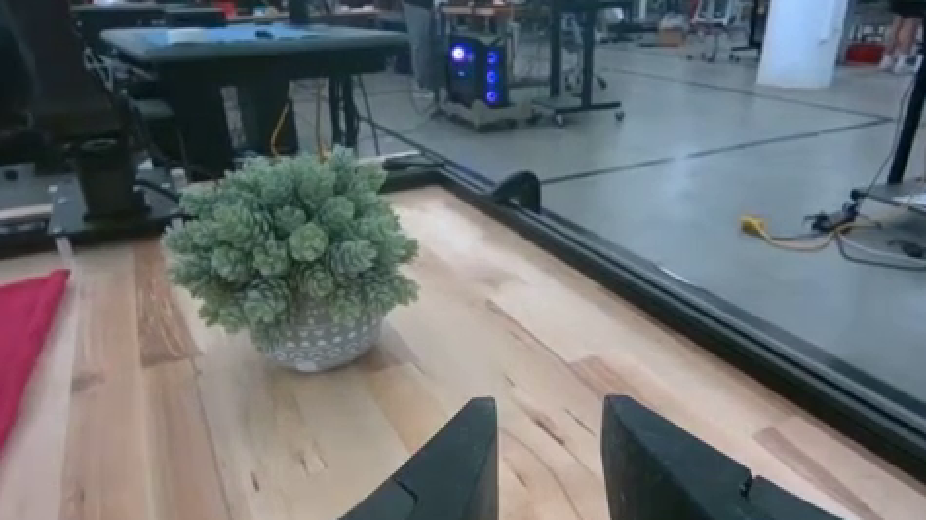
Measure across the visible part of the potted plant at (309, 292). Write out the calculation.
Actual size ≈ 13.7 cm
Edge pixels: (250, 162), (341, 363)
Apparent size = √((341 − 250)² + (363 − 162)²) = 221 px
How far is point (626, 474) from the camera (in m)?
0.089
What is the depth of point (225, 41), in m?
1.041
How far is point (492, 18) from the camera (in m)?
4.268
